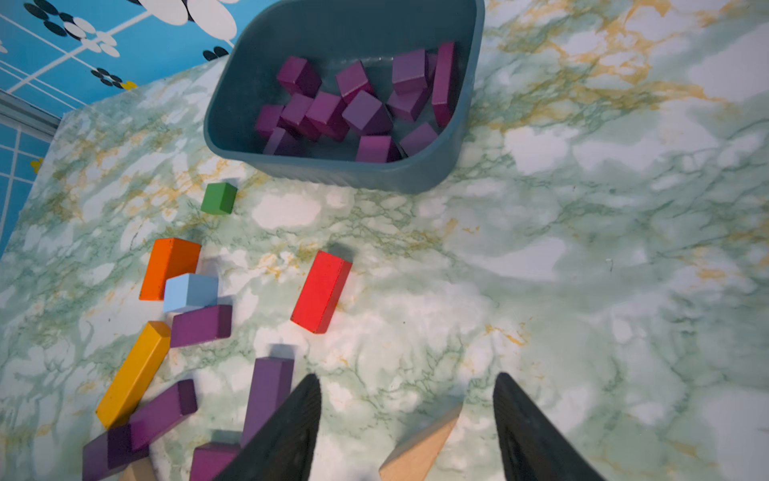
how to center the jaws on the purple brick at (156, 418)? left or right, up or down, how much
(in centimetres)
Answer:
Jog 21.6 centimeters left and 15.3 centimeters down.
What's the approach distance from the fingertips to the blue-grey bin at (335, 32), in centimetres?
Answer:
26.8 centimeters more.
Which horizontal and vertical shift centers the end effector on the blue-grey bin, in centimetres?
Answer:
The move is 6.9 centimeters left and 13.8 centimeters up.
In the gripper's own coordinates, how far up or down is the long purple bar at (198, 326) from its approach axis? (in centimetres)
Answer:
The up/down move of the end effector in its own frame that lines it up with the long purple bar at (198, 326) is 9.4 centimeters down.
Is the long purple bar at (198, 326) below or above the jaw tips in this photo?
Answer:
In the photo, the long purple bar at (198, 326) is above the jaw tips.
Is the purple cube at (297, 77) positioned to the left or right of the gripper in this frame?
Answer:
The answer is left.
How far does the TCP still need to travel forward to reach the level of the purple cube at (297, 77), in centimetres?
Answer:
Approximately 25.9 centimeters.
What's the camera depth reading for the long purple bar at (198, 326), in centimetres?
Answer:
It's about 24.9 centimeters away.
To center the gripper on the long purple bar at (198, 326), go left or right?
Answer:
Left!
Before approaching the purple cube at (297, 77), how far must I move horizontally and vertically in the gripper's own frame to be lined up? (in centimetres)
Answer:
The alignment correction needed for the purple cube at (297, 77) in the tool frame is 11.0 centimeters left and 10.0 centimeters up.
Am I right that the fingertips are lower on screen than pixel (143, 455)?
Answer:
No.
